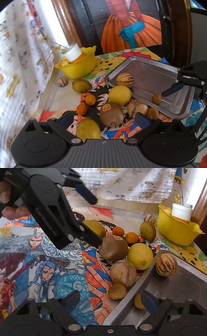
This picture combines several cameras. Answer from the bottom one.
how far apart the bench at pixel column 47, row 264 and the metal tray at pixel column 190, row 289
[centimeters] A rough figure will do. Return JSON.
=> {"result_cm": 32}
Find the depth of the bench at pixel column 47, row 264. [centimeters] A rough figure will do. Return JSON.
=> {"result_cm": 21}
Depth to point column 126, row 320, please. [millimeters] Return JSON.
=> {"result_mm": 160}
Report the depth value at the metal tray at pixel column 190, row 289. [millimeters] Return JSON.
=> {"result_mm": 226}
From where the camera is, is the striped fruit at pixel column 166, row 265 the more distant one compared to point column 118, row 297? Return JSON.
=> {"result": true}
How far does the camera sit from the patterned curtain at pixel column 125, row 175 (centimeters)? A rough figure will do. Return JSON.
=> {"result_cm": 36}
